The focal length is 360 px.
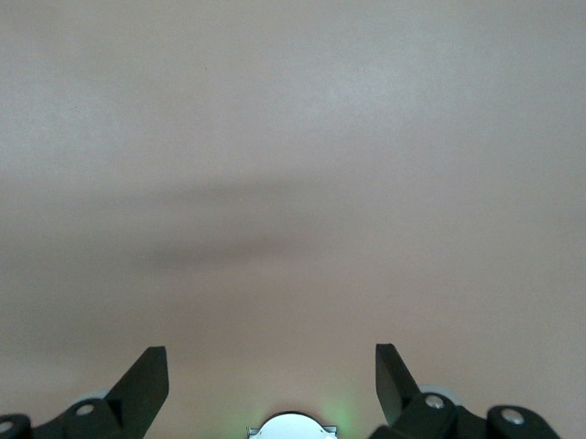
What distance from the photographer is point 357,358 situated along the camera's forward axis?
691mm

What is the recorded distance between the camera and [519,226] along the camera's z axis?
61.0cm

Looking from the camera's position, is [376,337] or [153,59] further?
[376,337]

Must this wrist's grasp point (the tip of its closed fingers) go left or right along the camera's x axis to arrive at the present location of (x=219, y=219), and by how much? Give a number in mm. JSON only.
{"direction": "left", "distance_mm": 123}

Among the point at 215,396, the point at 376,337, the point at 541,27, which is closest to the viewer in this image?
the point at 541,27

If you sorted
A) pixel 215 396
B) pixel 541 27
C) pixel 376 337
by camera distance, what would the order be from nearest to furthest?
1. pixel 541 27
2. pixel 376 337
3. pixel 215 396

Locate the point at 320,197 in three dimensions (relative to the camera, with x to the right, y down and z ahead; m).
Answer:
(0.044, -0.041, 0.612)

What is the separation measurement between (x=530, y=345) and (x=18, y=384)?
102.7cm

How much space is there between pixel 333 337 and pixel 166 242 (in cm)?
36.1

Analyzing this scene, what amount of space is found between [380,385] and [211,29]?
56.7cm

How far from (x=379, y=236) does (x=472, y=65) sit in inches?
12.16

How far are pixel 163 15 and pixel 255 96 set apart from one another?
0.603 feet

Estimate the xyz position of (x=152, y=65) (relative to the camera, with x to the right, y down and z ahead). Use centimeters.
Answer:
(-22.7, -24.8, 56.0)

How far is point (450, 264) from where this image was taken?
634mm

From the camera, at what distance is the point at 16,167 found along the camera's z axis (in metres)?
0.61

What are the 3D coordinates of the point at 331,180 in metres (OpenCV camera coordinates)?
(0.062, -0.069, 0.604)

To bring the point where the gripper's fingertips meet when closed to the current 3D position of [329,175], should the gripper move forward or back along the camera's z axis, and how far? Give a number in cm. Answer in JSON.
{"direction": "forward", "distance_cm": 43.8}

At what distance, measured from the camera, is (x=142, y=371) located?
12.6cm

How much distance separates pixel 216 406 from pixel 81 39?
718mm

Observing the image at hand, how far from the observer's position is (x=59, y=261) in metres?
0.65

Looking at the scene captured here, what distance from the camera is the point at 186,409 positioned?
2.420 ft

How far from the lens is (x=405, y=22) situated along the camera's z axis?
1.748ft

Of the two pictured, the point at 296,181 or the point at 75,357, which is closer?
the point at 296,181

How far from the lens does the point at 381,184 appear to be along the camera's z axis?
60.3 centimetres

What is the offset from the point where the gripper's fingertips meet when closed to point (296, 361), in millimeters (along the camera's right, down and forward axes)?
(13, 219, 534)

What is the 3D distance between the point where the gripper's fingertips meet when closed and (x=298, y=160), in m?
0.46

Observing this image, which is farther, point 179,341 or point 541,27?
point 179,341
